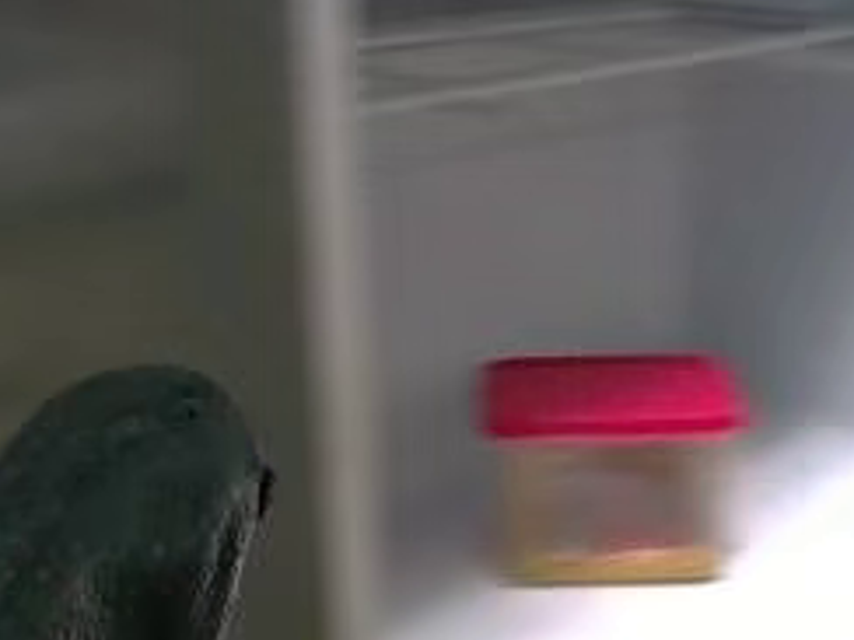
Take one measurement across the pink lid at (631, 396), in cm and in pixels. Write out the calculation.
True span ~ 8.7 cm
Opposite edges: (481, 396), (740, 396)
Span in the image = 740 - 481 = 259 px
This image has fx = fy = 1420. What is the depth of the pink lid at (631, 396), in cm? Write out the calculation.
Distance = focal length * true span / span in the image = 1420 * 8.7 / 259 = 47.7 cm
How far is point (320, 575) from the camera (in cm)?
25.9
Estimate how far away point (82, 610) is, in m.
0.074
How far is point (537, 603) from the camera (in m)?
0.468
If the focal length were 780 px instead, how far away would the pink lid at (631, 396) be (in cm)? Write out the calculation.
Distance = focal length * true span / span in the image = 780 * 8.7 / 259 = 26.2 cm
